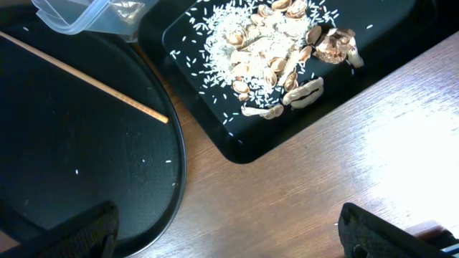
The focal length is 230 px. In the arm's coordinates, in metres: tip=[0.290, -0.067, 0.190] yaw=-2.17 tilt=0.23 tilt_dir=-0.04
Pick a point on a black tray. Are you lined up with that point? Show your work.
Black tray: at (413, 22)
Going straight down, the gripper lands at: (248, 120)
Gap right in the image ≈ 0.165 m
Gap up in the image ≈ 0.107 m
Image right, in the arm's axes = (cos(yaw), sin(yaw)) = (cos(-2.17), sin(-2.17)) = (-0.564, -0.826)
Image up, in the arm's axes = (-sin(yaw), cos(yaw)) = (0.826, -0.564)
Move = gap right × image right + gap up × image up = 0.165 × (-0.564, -0.826) + 0.107 × (0.826, -0.564) = (-0.005, -0.197) m
Target = tip + move = (0.290, -0.067) + (-0.005, -0.197) = (0.285, -0.264) m
Distance to move = √((-0.005)² + (-0.197)²) = 0.197 m
Lined up (within 0.02 m)? 0.197 ≥ 0.02, so no
